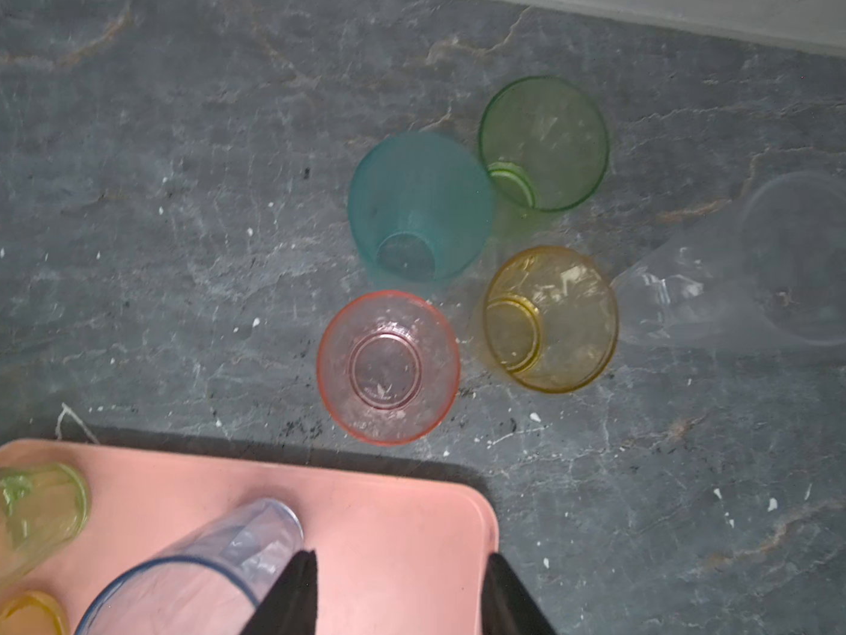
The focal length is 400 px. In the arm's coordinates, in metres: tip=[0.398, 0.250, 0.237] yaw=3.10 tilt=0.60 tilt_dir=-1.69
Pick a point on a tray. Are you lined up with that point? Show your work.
Tray: at (410, 497)
Where the gripper would land, going straight down: (380, 447)
Error right in the picture ≈ 0.023 m
Error up in the picture ≈ -0.036 m
Picture right, in the arm's axes = (cos(yaw), sin(yaw)) = (cos(3.10), sin(3.10)) = (-0.999, 0.042)
Picture up, in the arm's axes = (-sin(yaw), cos(yaw)) = (-0.042, -0.999)
Move = error right × picture right + error up × picture up = 0.023 × (-0.999, 0.042) + (-0.036) × (-0.042, -0.999) = (-0.021, 0.037) m
Target = tip + move = (0.398, 0.250) + (-0.021, 0.037) = (0.377, 0.287) m
Length of the move = √((-0.021)² + 0.037²) = 0.043 m
Lined up (within 0.02 m)? 0.043 ≥ 0.02, so no
